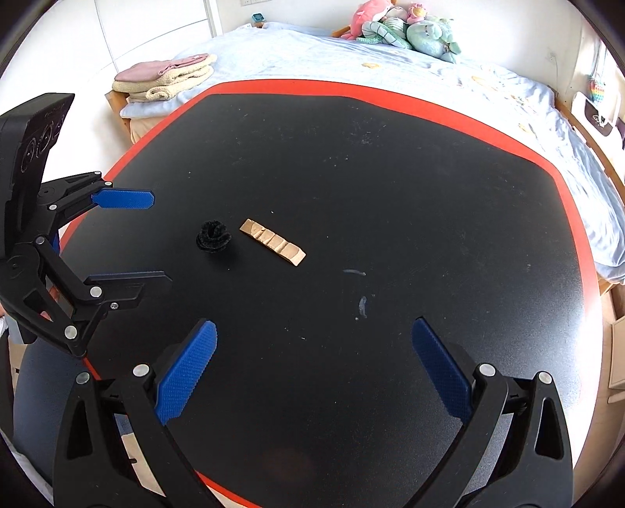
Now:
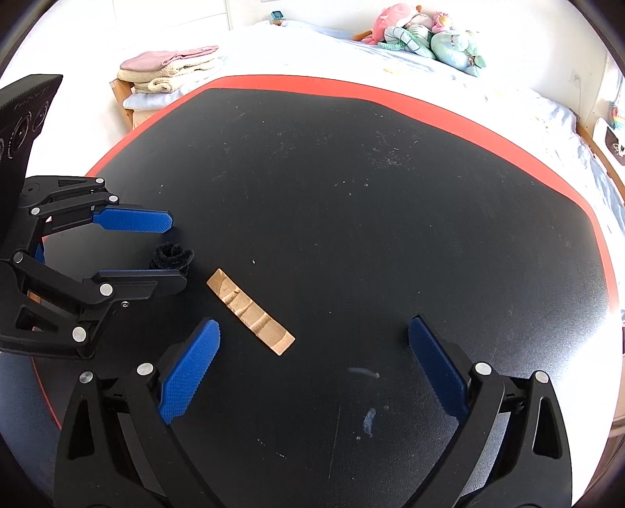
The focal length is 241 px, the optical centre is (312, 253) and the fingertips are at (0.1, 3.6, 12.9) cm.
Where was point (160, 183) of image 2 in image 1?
[188, 171]
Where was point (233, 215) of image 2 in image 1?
[254, 186]
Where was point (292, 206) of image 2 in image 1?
[296, 176]
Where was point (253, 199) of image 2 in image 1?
[267, 174]
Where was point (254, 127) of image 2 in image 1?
[257, 124]
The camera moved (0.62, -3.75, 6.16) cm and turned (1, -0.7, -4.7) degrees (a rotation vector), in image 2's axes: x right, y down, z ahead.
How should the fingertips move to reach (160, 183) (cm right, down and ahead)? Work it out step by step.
In image 1: (188, 171)
Lens distortion: too large to triangulate
Depth by eye ≈ 18.3 cm
Right of the camera ≈ -13.9 cm
Down from the camera ≈ -6.5 cm
From the fingertips = (right, down, depth) − fingertips = (-13.9, -6.5, 18.3) − (0.1, 3.6, 12.9) = (-14.0, -10.1, 5.4) cm
Would the fingertips close on that exact spot? no
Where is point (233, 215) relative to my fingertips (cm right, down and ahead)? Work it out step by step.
In image 1: (254, 186)
Lens distortion: small
Corrected for the turn = (254, 186) rotated by (-1, 0.7, 4.7) degrees = (263, 186)
Shift in x = 263 − 233 = 30 px
Pixels from centre = 263 − 312 = -49 px
Depth = (focal length × move right − pixels from centre × move ahead) ÷ shift = (241 × 0.62 − (-49) × 6.16) ÷ 30 = (149.42 − (-301.84)) ÷ 30 = 451.26 ÷ 30 = 15.0 cm
Right of the camera ≈ -5.1 cm
Down from the camera ≈ -2.5 cm
From the fingertips = (right, down, depth) − fingertips = (-5.1, -2.5, 15.0) − (0.1, 3.6, 12.9) = (-5.2, -6.1, 2.1) cm
Would the fingertips close on that exact spot? no
